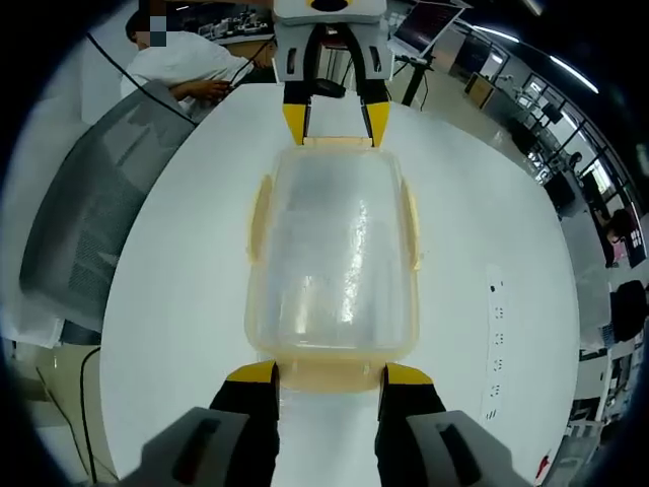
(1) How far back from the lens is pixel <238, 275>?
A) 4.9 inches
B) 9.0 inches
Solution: B) 9.0 inches
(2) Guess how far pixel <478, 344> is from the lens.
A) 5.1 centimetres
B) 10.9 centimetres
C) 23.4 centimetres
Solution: C) 23.4 centimetres
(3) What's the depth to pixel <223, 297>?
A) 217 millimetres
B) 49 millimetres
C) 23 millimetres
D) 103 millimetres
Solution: A) 217 millimetres
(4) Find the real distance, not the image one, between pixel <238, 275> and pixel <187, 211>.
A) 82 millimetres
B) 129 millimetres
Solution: B) 129 millimetres
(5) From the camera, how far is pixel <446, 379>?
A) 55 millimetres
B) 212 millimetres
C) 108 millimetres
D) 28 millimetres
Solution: B) 212 millimetres
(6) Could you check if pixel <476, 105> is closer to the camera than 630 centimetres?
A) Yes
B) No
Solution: A) Yes
